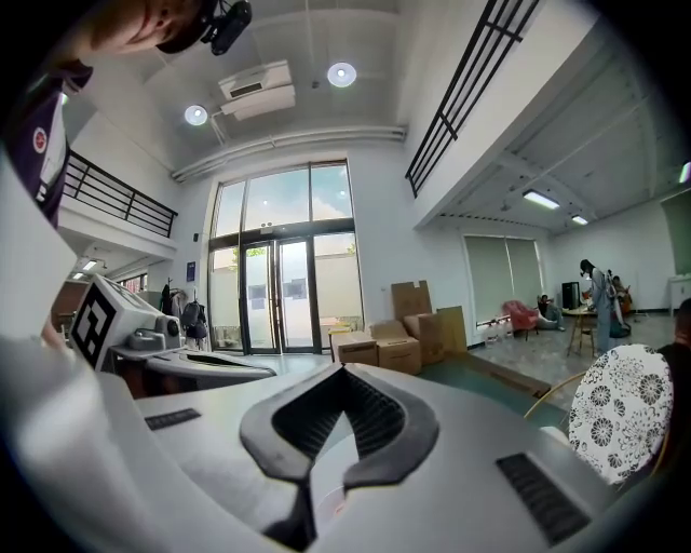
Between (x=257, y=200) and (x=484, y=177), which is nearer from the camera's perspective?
(x=484, y=177)

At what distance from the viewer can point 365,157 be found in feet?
10.354

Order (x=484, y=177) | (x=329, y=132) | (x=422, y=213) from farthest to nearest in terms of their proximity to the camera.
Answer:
1. (x=329, y=132)
2. (x=422, y=213)
3. (x=484, y=177)

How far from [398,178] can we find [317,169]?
1.882 metres

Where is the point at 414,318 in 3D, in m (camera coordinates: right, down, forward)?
(0.971, 0.492, 2.175)

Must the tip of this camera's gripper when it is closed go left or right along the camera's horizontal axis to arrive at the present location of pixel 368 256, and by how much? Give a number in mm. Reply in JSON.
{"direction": "right", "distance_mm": 439}

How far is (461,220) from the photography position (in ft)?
9.779

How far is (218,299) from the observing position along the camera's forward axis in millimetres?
3062

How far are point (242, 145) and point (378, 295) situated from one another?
449.9 centimetres

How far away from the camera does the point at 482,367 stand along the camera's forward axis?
160.0 centimetres

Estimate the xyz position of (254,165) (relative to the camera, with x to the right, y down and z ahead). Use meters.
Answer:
(-2.172, -2.810, 3.117)

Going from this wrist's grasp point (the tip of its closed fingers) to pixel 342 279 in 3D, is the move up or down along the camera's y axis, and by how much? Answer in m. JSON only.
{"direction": "up", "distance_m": 0.128}

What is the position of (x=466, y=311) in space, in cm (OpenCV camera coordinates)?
(243.7, 56.9, 280.4)

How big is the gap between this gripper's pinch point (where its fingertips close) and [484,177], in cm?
297.7

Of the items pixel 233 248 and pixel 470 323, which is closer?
pixel 470 323

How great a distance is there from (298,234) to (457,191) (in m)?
2.826

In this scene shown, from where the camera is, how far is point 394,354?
1.780 metres

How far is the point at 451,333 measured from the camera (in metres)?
2.603

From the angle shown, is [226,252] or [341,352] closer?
[341,352]

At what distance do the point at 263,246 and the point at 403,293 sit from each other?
9.475ft

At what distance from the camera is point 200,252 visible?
9.383 feet

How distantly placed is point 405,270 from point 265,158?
404.6 cm

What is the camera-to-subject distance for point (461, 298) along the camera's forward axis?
2.835 metres

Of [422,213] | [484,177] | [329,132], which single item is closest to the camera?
[484,177]

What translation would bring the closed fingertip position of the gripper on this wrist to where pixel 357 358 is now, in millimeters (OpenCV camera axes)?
(153, 802, 1660)

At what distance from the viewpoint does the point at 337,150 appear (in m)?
3.123

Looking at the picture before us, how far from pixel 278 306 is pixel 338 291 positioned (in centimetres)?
124.0
